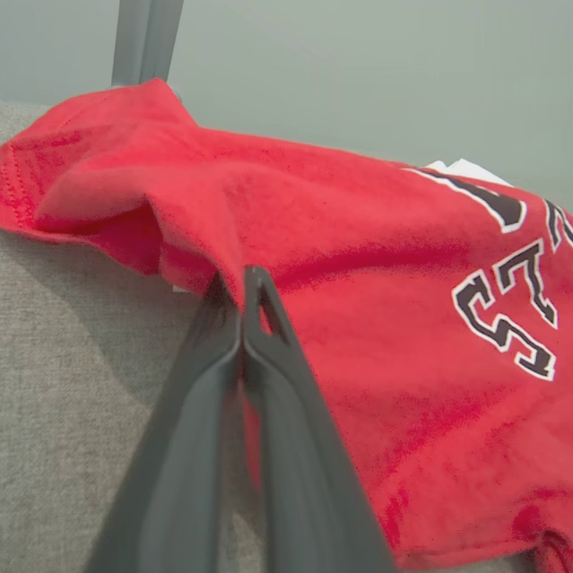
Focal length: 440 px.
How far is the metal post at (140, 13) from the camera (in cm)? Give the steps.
Real span ~ 6.9 cm
Edge pixels: (118, 11), (179, 19)
Span in pixels = sqrt((179 - 118)**2 + (19 - 11)**2) = 62 px
Distance = focal length * real span / span in pixels = 440 * 6.9 / 62 = 49.0 cm
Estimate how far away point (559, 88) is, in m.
0.697
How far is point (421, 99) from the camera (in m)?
0.651
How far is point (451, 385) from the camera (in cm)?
14.4
